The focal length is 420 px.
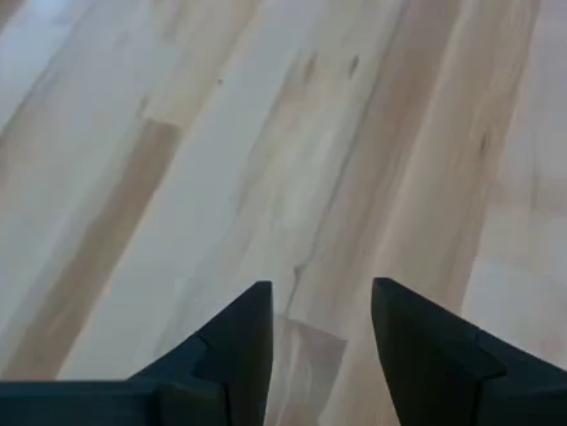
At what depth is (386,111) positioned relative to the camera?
246 mm

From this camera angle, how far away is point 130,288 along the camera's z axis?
0.222 metres

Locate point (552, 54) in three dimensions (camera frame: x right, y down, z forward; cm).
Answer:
(15.6, -9.2, 24.5)

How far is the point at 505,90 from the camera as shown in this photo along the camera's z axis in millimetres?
240

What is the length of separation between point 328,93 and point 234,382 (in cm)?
22.2

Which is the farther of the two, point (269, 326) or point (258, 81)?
point (258, 81)

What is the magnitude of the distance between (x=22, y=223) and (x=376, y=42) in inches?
9.62

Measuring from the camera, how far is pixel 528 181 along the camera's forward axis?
0.215 metres

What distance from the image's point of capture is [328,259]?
0.700 feet

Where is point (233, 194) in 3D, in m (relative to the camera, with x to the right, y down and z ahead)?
(-0.028, -0.010, 0.237)

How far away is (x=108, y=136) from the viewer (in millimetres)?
269

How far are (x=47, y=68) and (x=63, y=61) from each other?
0.012 meters

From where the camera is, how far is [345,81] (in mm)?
259

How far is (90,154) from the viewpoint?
0.265m

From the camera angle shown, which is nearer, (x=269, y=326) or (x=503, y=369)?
(x=503, y=369)

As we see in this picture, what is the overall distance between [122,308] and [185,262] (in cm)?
4.0

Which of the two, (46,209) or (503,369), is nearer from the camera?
(503,369)

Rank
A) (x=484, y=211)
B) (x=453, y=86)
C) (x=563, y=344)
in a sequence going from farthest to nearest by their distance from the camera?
(x=453, y=86) → (x=484, y=211) → (x=563, y=344)

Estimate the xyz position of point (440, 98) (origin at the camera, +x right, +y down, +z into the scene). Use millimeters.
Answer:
(90, -66, 244)

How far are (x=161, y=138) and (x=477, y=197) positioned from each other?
0.607 feet

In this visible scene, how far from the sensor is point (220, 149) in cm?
25.2

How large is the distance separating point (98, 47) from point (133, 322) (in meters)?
0.206

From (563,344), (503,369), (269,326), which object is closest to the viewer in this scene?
(503,369)
